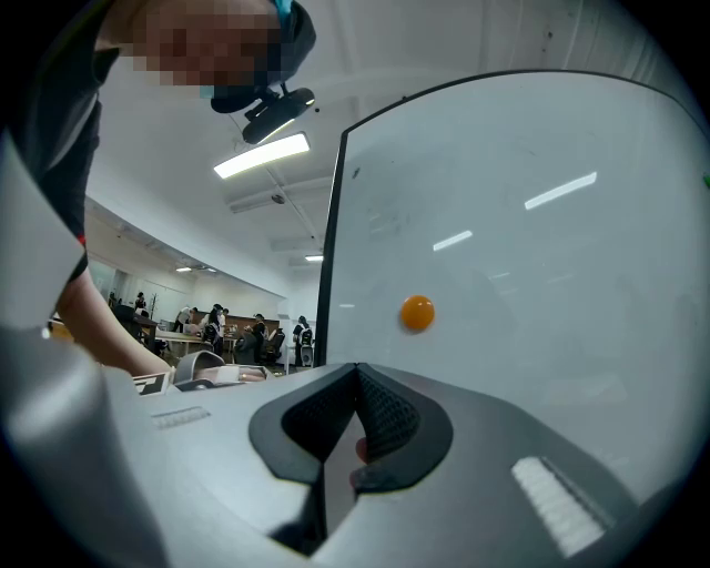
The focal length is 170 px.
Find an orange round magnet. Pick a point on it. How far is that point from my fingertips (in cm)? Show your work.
Where the fingertips would meet: pixel (345, 361), depth ≈ 10.7 cm
Orange round magnet: pixel (418, 313), depth ≈ 15.1 cm
Forward = object depth − fingertip depth = 15.1 − 10.7 = 4.4 cm
Right of the fingertips ≈ 6.6 cm
Down from the fingertips ≈ -2.4 cm
Straight-line distance = √(forward² + right² + down²) = √(4.4² + 6.6² + (-2.4)²) = 8.3 cm
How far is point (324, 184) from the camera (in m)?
2.41
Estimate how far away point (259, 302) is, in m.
4.91
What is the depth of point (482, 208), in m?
0.14
